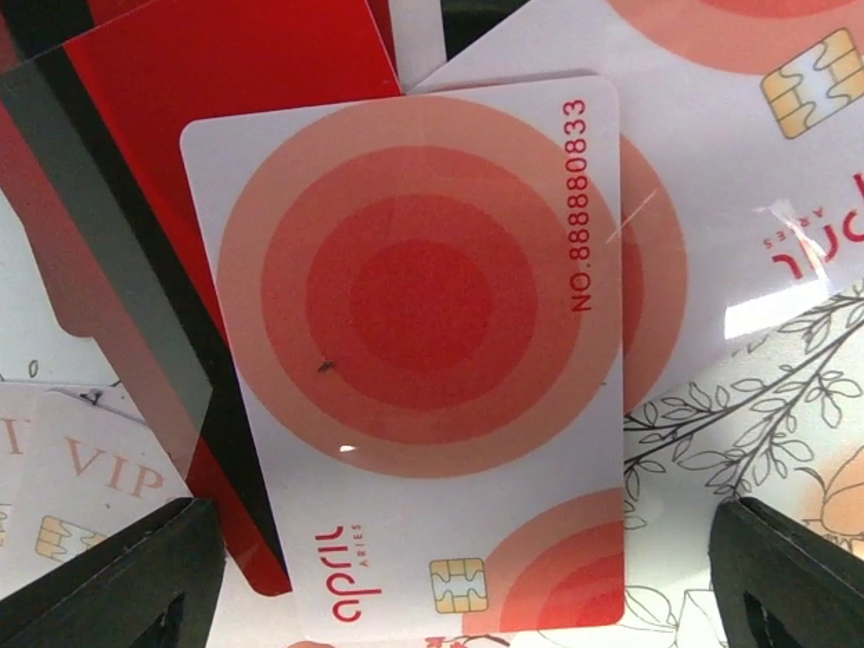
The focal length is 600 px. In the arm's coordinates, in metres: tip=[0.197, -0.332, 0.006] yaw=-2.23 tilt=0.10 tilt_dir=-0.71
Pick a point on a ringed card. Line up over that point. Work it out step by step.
Ringed card: pixel (407, 218)
Going straight down, the gripper lands at: (468, 525)
Offset right in the image: about -0.008 m
Offset up in the image: about 0.049 m
Image right, in the arm's axes = (cos(yaw), sin(yaw)) = (cos(-2.23), sin(-2.23)) = (-0.612, -0.790)
Image up, in the arm's axes = (-sin(yaw), cos(yaw)) = (0.790, -0.612)
Move = offset right * image right + offset up * image up = -0.008 * (-0.612, -0.790) + 0.049 * (0.790, -0.612) = (0.044, -0.024) m
Goal = tip + move = (0.197, -0.332) + (0.044, -0.024) = (0.241, -0.356) m
Length of the move = sqrt(0.044^2 + (-0.024)^2) = 0.050 m
Lined up before moving (within 0.02 m)? 0.050 >= 0.02, so no
